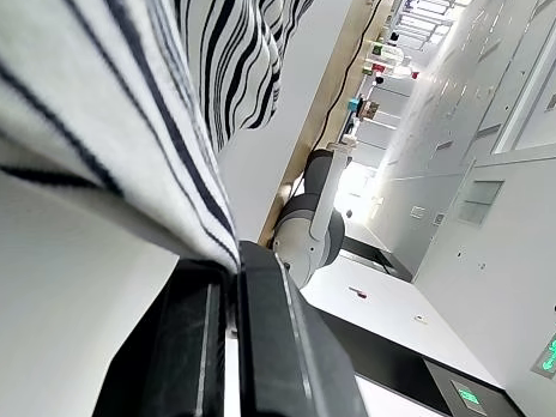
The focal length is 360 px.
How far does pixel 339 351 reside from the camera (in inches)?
2.45

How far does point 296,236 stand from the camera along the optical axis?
0.543 metres

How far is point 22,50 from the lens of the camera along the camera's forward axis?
4.1 centimetres

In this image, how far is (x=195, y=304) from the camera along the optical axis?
2.69 inches

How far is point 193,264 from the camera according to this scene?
8.0 centimetres

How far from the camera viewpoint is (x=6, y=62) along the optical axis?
0.132 feet

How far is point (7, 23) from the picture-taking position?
0.040m

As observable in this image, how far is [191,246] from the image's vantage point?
6.7 centimetres

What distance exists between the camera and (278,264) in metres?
0.080
